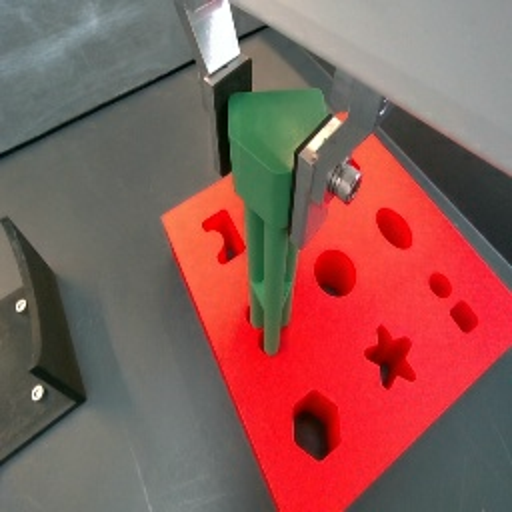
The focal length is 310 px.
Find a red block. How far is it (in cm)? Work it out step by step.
Pixel: (395, 315)
Opposite edges: (220, 369), (483, 262)
Size in the image = sqrt((483 - 220)**2 + (369 - 262)**2) = 284 px
Actual size ~ 23.3 cm
Depth = focal length * actual size / size in the image = 310 * 23.3 / 284 = 25.4 cm
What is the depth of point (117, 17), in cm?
43.0
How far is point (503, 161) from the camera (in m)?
0.060
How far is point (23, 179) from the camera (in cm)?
38.5
